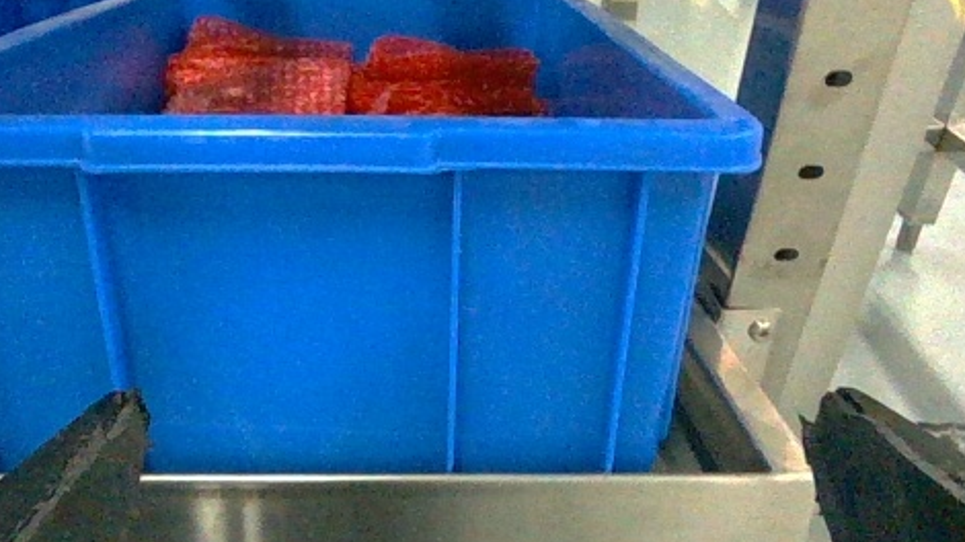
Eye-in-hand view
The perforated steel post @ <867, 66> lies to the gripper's right.
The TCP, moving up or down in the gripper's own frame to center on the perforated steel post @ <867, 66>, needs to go 6 cm down.
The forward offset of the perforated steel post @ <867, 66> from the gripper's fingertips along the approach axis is 29 cm.
